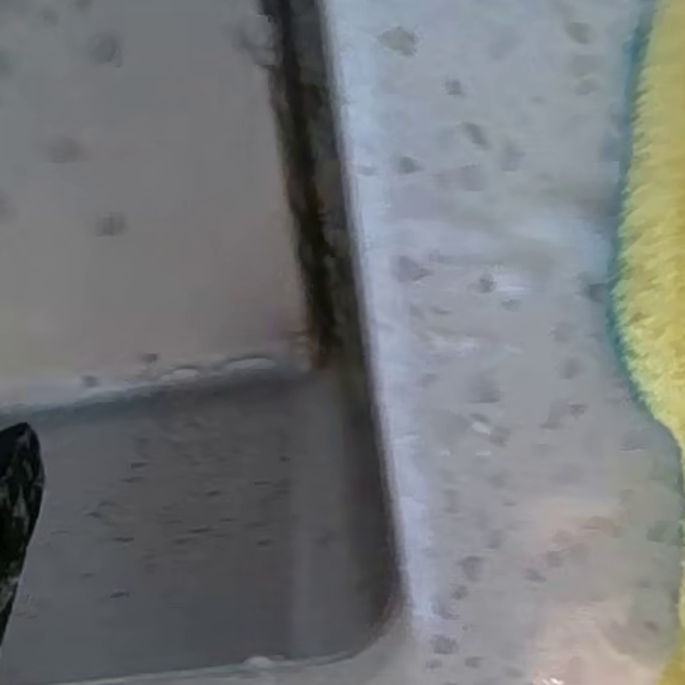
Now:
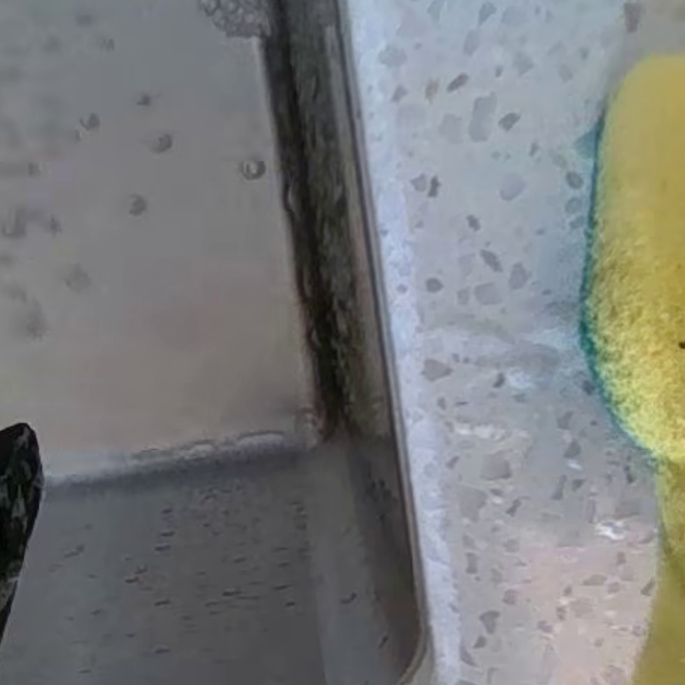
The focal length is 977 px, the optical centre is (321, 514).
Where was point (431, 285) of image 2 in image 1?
[404, 166]
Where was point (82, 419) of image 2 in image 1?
[59, 344]
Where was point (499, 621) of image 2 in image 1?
[482, 568]
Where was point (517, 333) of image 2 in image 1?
[507, 225]
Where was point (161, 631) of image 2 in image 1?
[121, 572]
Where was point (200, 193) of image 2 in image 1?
[182, 92]
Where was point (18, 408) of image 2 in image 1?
out of view
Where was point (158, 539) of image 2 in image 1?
[130, 471]
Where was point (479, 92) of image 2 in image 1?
out of view
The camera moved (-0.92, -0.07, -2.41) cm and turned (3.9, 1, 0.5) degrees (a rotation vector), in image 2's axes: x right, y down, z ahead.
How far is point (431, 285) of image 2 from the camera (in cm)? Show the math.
Same point in image 1: (404, 166)
Lens distortion: small
Without the rotation = (404, 166) rotated by (-3.9, -1, -0.5) degrees = (383, 239)
Disparity in x = 383 - 431 = -48 px
Pixels from centre = 383 - 321 = 62 px
Depth = (focal length · move right - pixels from centre · move ahead) / disparity = (977 · (-0.92) - 62 · (-2.41)) / (-48) = (-898.84 - (-149.42)) / (-48) = -749.42 / (-48) = 15.6 cm
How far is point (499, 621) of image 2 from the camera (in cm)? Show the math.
Same point in image 1: (482, 568)
Lens distortion: small
Without the rotation = (482, 568) rotated by (-3.9, -1, -0.5) degrees = (466, 633)
Disparity in x = 466 - 499 = -33 px
Pixels from centre = 466 - 321 = 145 px
Depth = (focal length · move right - pixels from centre · move ahead) / disparity = (977 · (-0.92) - 145 · (-2.41)) / (-33) = (-898.84 - (-349.45)) / (-33) = -549.39 / (-33) = 16.6 cm
